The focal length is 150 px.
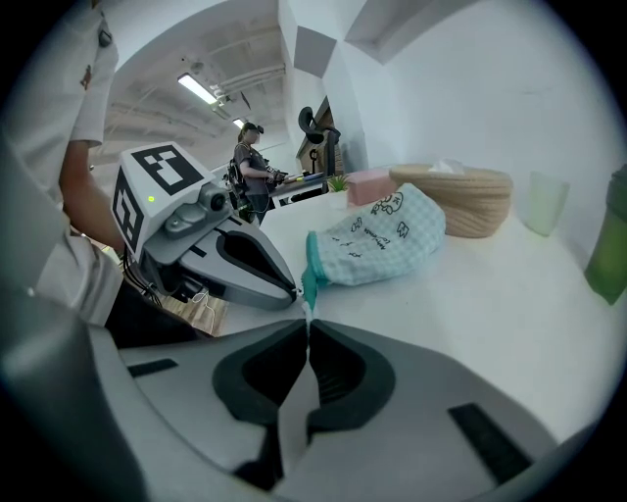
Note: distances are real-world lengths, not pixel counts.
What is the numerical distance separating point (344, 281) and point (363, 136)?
71.5 centimetres

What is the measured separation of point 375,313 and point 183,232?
178mm

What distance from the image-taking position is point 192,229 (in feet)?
0.349

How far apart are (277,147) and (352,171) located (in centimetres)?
448.4

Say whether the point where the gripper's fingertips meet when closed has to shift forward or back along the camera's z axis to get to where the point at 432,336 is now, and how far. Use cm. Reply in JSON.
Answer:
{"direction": "back", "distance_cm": 2.2}

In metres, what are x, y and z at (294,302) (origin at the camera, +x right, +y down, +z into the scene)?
(-0.020, 0.059, 0.154)

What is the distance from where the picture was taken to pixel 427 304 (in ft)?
0.354

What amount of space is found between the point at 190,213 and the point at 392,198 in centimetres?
22.0

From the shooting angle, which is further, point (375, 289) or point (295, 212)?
point (295, 212)

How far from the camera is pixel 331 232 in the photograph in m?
0.241

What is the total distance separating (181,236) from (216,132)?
5247 mm

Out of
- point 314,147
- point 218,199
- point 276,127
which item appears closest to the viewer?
point 218,199

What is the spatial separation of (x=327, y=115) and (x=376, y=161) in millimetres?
1193

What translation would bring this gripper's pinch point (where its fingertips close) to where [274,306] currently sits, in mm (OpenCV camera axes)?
(-28, 1, 23)

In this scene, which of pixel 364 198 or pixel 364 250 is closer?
pixel 364 250

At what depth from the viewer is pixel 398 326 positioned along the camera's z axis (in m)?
0.103

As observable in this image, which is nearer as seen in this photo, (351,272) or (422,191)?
(351,272)

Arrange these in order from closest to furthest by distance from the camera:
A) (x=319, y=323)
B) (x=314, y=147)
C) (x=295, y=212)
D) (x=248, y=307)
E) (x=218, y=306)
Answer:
(x=319, y=323), (x=248, y=307), (x=295, y=212), (x=218, y=306), (x=314, y=147)

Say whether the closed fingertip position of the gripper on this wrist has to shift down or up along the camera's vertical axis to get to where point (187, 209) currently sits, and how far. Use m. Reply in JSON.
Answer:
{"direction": "up", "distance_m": 0.088}

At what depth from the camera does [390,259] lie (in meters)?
0.150

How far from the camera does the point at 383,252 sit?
0.160 metres

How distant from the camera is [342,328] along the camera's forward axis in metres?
0.093

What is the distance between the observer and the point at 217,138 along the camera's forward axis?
326.9 centimetres

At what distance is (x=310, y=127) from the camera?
0.593 metres

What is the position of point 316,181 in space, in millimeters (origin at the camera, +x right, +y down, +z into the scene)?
(38, -619, 1305)

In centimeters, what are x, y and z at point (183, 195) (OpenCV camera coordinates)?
(-10.6, -4.3, 9.5)

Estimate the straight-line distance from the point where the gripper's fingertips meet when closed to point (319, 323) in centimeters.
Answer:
1.3
